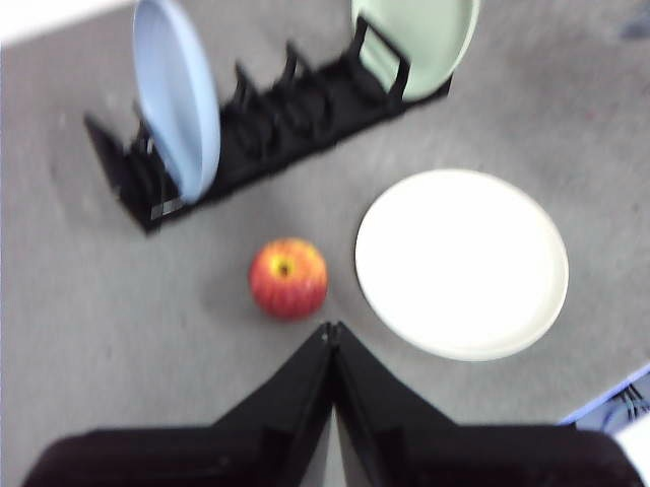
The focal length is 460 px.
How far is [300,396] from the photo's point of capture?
0.088 metres

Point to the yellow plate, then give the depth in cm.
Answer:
(462, 262), 46.8 cm

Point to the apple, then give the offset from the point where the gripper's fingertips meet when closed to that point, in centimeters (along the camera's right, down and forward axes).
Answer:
(288,278), offset (-3.8, 0.3, 27.2)

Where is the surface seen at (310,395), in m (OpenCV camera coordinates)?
(-0.004, 0.029, 0.089)

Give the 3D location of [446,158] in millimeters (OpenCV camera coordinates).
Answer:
(133, -100, 539)

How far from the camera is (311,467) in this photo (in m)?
0.093

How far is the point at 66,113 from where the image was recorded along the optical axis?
0.597m

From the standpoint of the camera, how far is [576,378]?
41.7 centimetres

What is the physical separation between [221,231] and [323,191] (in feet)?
0.401

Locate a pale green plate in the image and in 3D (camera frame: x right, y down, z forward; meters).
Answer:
[421,41], at (0.102, -0.233, 0.531)

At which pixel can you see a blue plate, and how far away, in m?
[178, 96], 0.500 m

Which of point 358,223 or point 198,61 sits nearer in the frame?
point 198,61

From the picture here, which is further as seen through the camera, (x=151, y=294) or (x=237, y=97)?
(x=237, y=97)

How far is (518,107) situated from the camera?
57.1 cm

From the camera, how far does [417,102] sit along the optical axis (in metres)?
0.572

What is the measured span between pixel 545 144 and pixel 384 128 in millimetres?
189

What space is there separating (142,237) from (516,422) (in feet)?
1.358

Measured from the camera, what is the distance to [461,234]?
1.583 ft

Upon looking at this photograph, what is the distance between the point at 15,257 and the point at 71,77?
10.74 inches

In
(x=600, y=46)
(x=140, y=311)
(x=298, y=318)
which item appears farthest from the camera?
(x=600, y=46)

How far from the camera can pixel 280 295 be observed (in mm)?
403

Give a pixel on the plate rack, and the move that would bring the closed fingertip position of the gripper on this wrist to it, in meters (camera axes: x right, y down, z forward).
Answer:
(274, 122), offset (-0.062, -0.157, 0.359)
